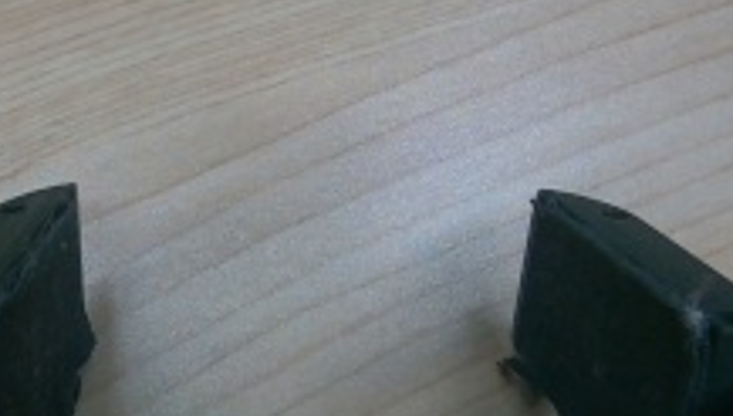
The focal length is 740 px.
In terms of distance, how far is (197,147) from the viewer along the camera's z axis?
0.388ft

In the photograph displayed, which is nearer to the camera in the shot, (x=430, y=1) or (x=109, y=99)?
(x=109, y=99)

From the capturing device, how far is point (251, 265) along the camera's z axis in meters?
0.11

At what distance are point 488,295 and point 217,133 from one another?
50mm

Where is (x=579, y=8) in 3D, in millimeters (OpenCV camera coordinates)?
(38, -37, 145)

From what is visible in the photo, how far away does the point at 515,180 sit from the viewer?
0.409 feet

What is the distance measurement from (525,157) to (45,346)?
84 millimetres

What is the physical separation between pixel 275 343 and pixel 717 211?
7.4 centimetres

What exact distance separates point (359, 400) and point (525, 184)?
46 mm

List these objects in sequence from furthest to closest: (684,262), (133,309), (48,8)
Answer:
1. (48,8)
2. (133,309)
3. (684,262)

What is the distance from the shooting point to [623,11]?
14.6cm

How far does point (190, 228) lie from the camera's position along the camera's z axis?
11.1 centimetres

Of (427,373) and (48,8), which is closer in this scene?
(427,373)

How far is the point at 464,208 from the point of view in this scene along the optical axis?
4.75 inches

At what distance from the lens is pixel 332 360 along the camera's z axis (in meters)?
0.10

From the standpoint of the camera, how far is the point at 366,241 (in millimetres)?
115

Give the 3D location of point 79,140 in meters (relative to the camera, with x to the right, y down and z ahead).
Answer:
(-0.047, -0.011, 0.115)

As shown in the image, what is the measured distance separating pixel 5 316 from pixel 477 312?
0.07m

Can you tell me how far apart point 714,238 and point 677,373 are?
0.06m

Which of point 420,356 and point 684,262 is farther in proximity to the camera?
point 420,356

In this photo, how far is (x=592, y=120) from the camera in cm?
13.3

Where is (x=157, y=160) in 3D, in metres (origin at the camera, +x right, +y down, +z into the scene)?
(-0.034, -0.008, 0.116)

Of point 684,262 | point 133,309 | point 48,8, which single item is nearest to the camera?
point 684,262
